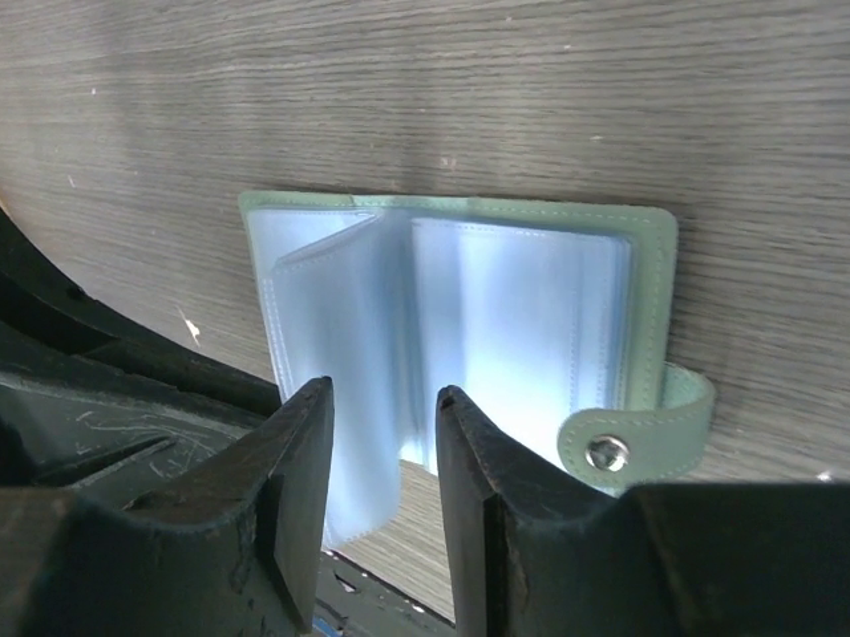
remaining gripper advance to the sage-green card holder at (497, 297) (m): 0.033
lateral correction for the sage-green card holder (m): right by 0.033
